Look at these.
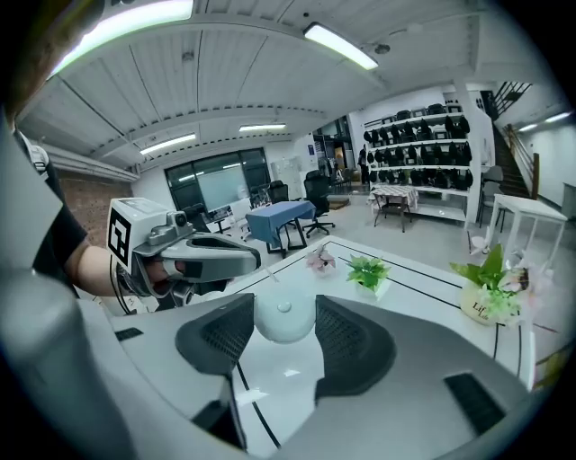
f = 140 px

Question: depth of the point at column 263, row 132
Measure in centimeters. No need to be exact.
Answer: 400

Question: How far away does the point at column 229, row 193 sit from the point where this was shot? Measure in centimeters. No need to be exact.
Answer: 457

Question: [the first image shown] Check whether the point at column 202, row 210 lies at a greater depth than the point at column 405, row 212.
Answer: Yes.

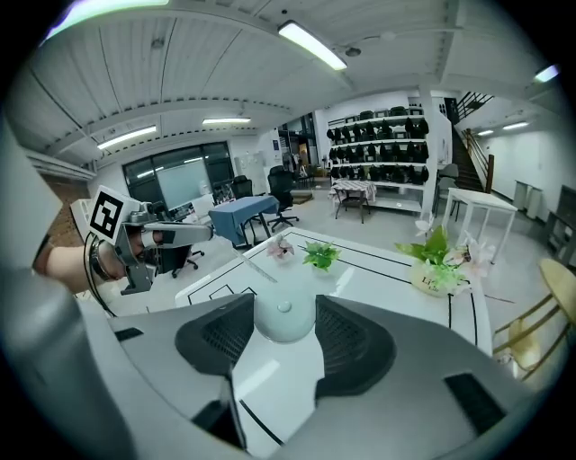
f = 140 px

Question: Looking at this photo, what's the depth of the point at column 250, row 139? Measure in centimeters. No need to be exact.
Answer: 453

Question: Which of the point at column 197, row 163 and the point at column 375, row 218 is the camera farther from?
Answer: point at column 197, row 163

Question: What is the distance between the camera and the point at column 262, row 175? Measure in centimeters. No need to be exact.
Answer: 495

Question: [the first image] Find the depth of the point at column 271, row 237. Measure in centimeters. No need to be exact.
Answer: 163

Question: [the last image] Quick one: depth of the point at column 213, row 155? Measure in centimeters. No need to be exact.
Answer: 415

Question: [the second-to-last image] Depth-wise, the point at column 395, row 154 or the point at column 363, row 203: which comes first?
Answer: point at column 395, row 154

